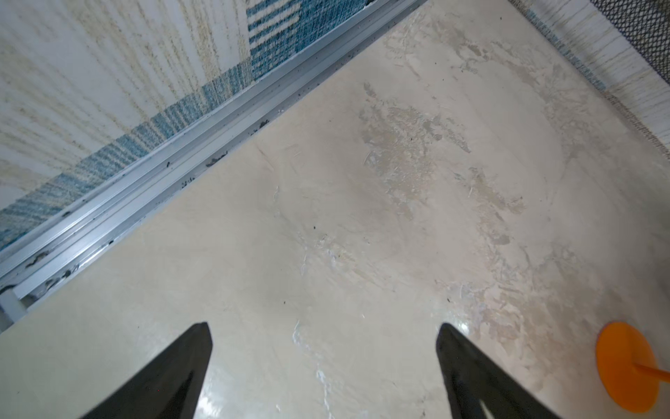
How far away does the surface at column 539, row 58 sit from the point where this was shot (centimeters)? 31.9 centimeters
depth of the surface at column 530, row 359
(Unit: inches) 8.7 inches
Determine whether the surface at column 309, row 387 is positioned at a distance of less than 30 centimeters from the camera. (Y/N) Y
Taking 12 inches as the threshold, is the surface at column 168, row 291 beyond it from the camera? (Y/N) N
